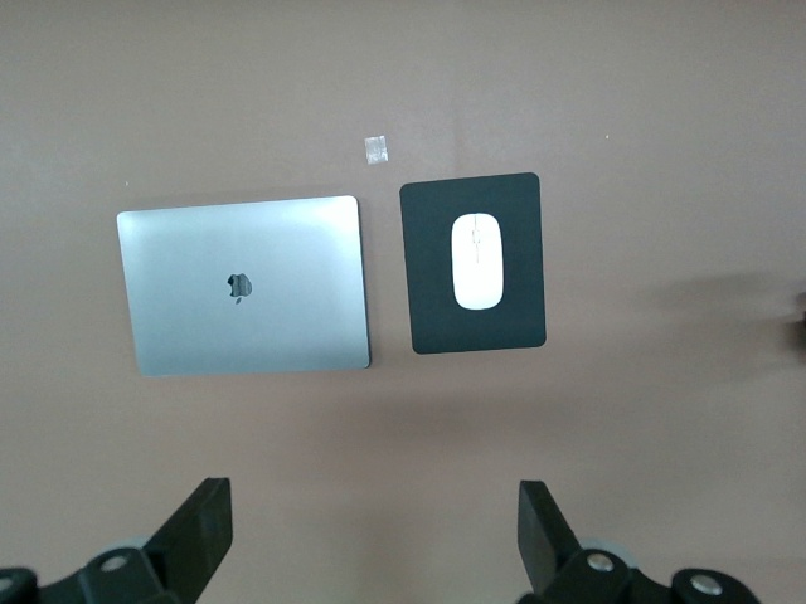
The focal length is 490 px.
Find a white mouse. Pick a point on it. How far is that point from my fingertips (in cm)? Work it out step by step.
Where the fingertips would meet: at (376, 491), depth ≈ 16.4 cm
White mouse: at (479, 259), depth ≈ 58.2 cm
Forward = object depth - fingertip depth = 58.2 - 16.4 = 41.8 cm
Right of the fingertips ≈ 9.6 cm
Down from the fingertips ≈ -11.9 cm
Distance = sqrt(forward^2 + right^2 + down^2) = sqrt(41.8^2 + 9.6^2 + (-11.9)^2) = 44.5 cm
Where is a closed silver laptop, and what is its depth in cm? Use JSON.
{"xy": [242, 285], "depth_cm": 60.0}
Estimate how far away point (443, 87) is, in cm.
55.5
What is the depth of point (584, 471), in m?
0.614
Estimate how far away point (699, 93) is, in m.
0.537
